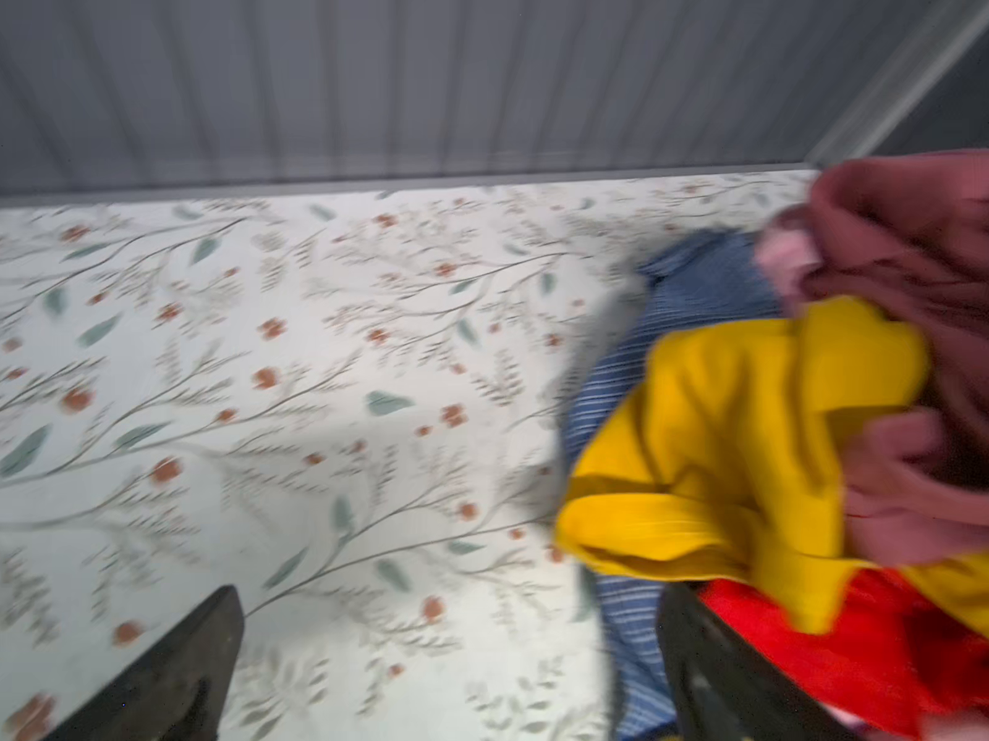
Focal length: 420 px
Suppose a half-photo thumbnail must exclude the part of the dusty-rose garment at pixel <927, 225>. Which half, right or left, should it show?
left
Is the cloth at pixel <704, 492> closest to the right or left edge of the photo?
right
